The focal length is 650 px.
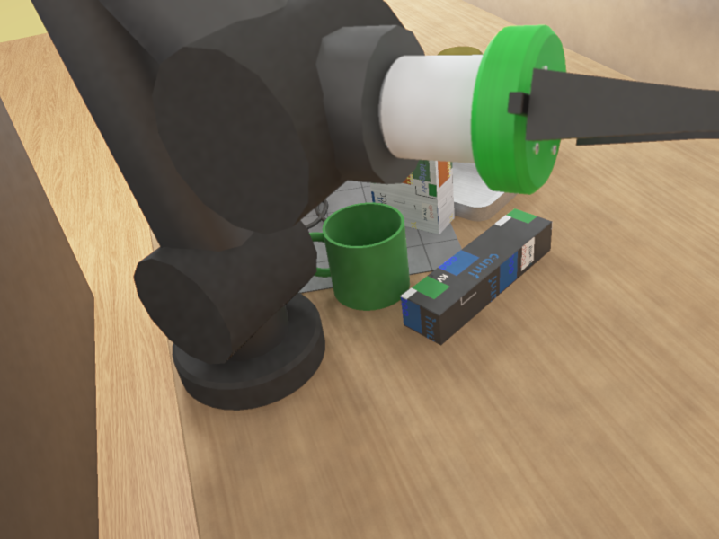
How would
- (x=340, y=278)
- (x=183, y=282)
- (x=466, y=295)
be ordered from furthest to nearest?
(x=340, y=278)
(x=466, y=295)
(x=183, y=282)

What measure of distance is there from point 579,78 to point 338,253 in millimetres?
400

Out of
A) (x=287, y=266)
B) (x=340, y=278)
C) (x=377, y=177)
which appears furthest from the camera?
(x=340, y=278)

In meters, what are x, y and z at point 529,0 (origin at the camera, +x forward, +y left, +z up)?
(1.270, -0.333, 0.527)

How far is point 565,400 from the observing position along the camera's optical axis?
1.794 feet

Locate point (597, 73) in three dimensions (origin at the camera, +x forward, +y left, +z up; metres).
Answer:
(1.093, -0.400, 0.331)

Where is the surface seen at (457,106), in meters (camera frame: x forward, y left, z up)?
(0.308, -0.047, 0.077)

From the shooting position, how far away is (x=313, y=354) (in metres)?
0.59

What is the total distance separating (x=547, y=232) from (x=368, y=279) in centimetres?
20.4

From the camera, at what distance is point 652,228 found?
0.72 metres

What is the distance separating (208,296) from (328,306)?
0.20 meters

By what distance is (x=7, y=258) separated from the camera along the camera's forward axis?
49.72 inches

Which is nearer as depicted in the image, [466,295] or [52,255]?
[466,295]

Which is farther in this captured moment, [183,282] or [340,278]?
[340,278]

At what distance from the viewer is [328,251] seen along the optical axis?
65.0 cm

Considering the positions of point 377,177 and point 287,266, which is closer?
point 377,177

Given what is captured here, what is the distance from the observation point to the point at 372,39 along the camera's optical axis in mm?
324

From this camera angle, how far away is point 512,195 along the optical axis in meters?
0.80

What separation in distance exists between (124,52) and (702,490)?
0.51 meters

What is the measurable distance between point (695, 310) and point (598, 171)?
27.9 cm

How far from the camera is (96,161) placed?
9.013 ft

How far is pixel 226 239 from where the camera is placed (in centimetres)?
52.1

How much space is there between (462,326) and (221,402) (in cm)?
23.8
